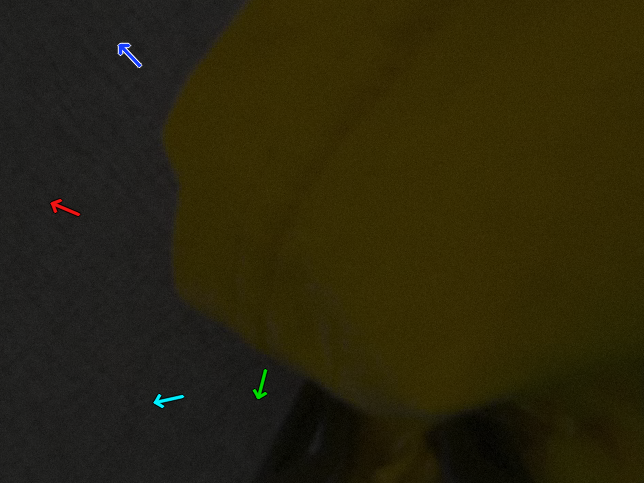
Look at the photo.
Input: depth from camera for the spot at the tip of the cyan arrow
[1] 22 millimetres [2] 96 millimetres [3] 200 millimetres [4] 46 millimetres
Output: 2
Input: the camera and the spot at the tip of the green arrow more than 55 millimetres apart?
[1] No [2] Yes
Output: 2
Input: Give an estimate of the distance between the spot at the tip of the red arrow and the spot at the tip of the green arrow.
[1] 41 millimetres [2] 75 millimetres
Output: 1
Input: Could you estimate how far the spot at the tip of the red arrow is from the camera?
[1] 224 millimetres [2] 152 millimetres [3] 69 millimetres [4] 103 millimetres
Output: 4
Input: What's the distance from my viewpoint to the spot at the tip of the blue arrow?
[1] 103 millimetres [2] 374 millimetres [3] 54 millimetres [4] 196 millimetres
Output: 1
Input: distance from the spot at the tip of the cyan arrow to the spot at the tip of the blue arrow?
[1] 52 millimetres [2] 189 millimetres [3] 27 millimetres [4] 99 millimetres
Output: 1
